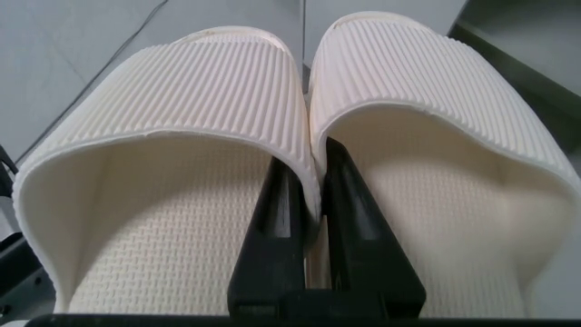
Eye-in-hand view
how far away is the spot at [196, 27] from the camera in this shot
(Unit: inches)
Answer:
About 36.0 inches from the camera.
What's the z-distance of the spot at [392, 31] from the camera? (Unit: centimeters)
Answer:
Depth: 15.2 centimeters.
